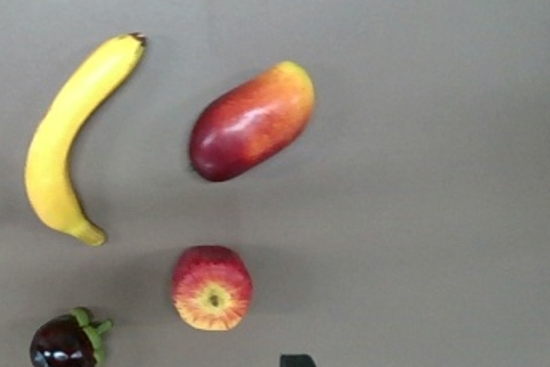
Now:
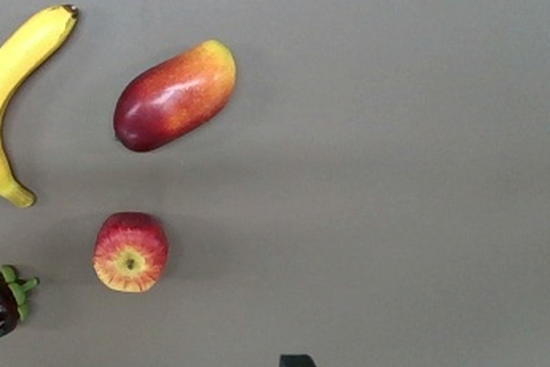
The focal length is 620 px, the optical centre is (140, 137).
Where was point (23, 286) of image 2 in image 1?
[97, 329]
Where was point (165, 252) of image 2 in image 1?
[250, 287]
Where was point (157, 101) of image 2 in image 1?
[235, 127]
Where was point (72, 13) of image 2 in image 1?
[140, 41]
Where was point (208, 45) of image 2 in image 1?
[284, 67]
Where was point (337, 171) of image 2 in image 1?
[425, 191]
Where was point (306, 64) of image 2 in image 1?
[386, 80]
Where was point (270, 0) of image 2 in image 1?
[343, 16]
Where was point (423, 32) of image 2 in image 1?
[508, 39]
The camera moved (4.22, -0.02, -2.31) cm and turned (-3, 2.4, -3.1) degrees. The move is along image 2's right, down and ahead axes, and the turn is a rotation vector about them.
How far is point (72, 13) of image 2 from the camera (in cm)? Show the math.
Same point in image 1: (140, 41)
Lens distortion: small
With the camera's turn undone = (140, 41) rotated by (3, -2.4, 3.1) degrees = (120, 7)
Parallax in x = 120 - 72 = 48 px
Pixels from centre = 120 - 140 = -20 px
Depth = (focal length * move right - pixels from centre * move ahead) / parallax = (620 * 4.22 - (-20) * (-2.31)) / 48 = (2616.4 - 46.2) / 48 = 2570.2 / 48 = 53.5 cm
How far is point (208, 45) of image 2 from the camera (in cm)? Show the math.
Same point in image 1: (284, 67)
Lens distortion: small
With the camera's turn undone = (284, 67) rotated by (3, -2.4, 3.1) degrees = (262, 42)
Parallax in x = 262 - 208 = 54 px
Pixels from centre = 262 - 140 = 122 px
Depth = (focal length * move right - pixels from centre * move ahead) / parallax = (620 * 4.22 - 122 * (-2.31)) / 54 = (2616.4 - (-281.82)) / 54 = 2898.22 / 54 = 53.7 cm
